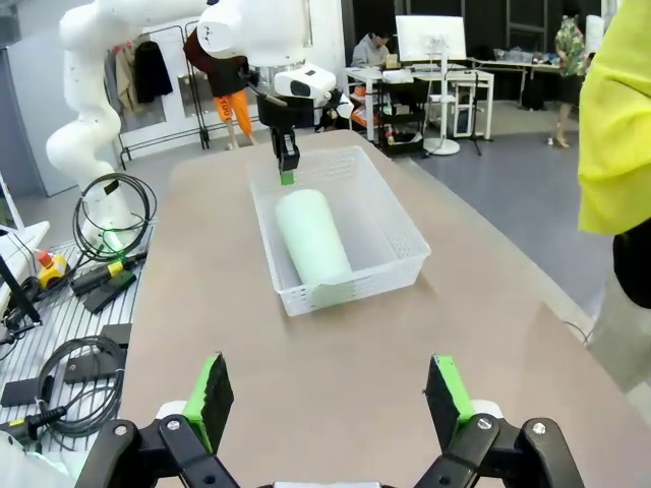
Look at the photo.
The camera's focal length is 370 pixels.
Which is closer: point 41,463, point 170,87?
Answer: point 41,463
Which one is deeper in the image, point 400,389 or point 433,284?
Answer: point 433,284
Relative to the camera, is point 578,149 farther off than point 554,189? True or false?
Answer: true
How far is point 253,65 from me, looking through this camera? [cm] No need to be exact.
Answer: 47 cm
